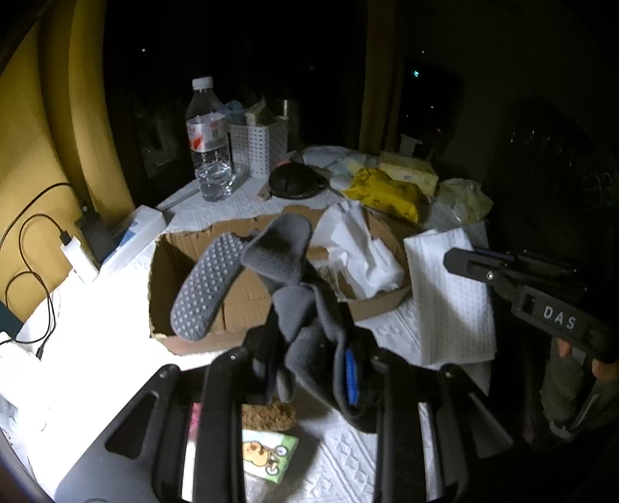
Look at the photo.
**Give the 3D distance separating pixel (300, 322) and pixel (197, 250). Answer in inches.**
roughly 8.4 in

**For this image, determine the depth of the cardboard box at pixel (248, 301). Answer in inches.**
roughly 10.3 in

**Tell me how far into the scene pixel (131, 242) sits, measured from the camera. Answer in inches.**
roughly 11.2 in

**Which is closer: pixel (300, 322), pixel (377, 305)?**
pixel (300, 322)

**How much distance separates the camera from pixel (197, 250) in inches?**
roughly 10.3 in

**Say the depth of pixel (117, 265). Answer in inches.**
roughly 10.4 in

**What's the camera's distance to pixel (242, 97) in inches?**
roughly 17.6 in

